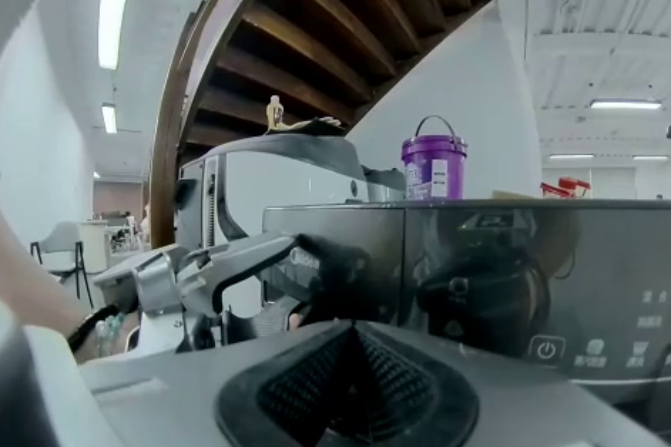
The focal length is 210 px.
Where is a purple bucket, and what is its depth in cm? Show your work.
Location: (432, 160)
Opposite edges: (402, 157), (465, 157)
Apparent size = 465 − 402 = 63 px
Actual size ≈ 15.2 cm
Distance from the camera = focal length × actual size / apparent size = 210 × 15.2 / 63 = 50.7 cm
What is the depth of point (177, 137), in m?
1.119
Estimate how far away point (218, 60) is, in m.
0.863
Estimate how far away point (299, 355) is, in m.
0.073
